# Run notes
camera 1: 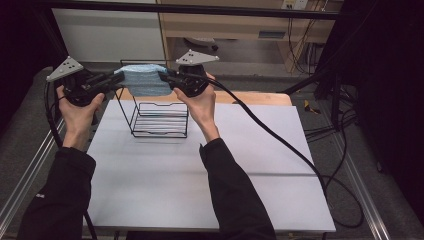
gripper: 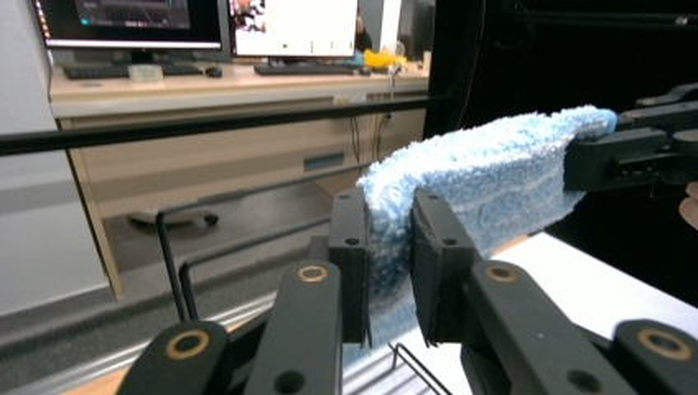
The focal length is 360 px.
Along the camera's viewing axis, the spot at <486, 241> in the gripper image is 0.13 metres out.
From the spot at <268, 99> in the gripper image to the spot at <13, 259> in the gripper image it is 0.94 metres.
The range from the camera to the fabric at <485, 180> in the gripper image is 0.12 metres.
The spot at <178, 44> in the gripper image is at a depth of 1.46 metres.
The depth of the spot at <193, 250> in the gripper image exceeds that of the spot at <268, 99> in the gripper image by 0.24 metres.
